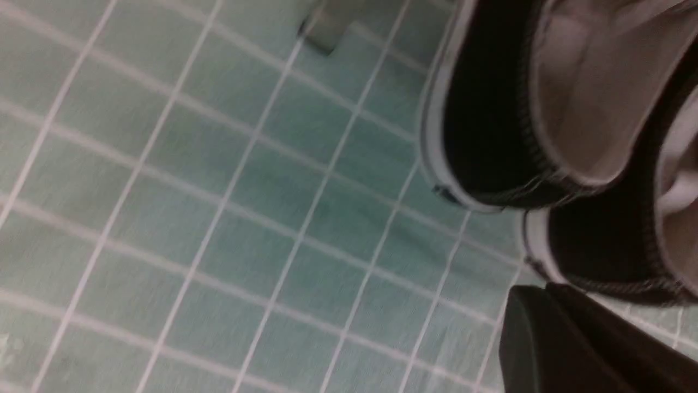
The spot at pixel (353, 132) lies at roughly twenty-nine centimetres from the camera.
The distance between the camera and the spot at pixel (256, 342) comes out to twenty-eight centimetres.
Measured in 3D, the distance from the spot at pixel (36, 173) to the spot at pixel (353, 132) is seventeen centimetres.
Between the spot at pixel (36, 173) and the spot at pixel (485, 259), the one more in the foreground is the spot at pixel (36, 173).
